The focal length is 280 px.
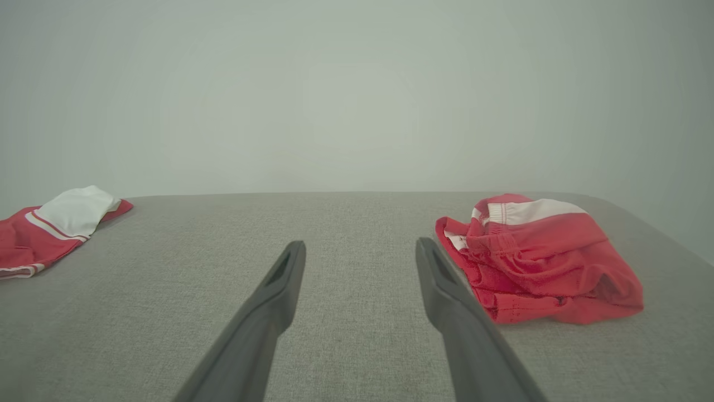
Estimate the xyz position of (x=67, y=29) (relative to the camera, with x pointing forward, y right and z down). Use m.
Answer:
(0.581, -0.661, -0.446)

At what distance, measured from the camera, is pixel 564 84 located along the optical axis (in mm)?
520

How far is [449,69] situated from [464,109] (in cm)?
8.4

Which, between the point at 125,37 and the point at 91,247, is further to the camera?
the point at 125,37

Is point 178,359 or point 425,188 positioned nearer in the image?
point 178,359

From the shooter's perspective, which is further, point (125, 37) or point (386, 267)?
point (125, 37)

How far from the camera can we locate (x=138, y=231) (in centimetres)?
40.2

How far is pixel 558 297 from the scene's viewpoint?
237 mm

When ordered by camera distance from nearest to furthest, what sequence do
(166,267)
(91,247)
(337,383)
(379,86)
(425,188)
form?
(337,383), (166,267), (91,247), (379,86), (425,188)

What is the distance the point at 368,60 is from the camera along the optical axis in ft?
1.82

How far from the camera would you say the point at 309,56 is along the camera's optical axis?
0.56m

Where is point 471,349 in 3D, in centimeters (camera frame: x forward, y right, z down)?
(6.5, 2.7, 3.0)

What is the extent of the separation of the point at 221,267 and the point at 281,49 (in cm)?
48.2

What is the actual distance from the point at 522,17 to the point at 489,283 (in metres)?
0.52

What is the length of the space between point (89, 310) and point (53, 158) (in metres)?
0.84

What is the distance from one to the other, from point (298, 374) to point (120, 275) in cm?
25.5

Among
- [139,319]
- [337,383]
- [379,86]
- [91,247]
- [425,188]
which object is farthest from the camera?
[425,188]

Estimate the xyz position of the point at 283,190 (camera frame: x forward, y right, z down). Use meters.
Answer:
(0.722, -0.193, -0.089)

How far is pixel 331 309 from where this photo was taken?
0.26 meters

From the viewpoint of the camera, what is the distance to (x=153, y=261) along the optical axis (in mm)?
331

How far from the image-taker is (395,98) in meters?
0.58

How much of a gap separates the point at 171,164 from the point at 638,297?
0.92 meters

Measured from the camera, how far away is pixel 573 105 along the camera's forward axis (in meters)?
0.53
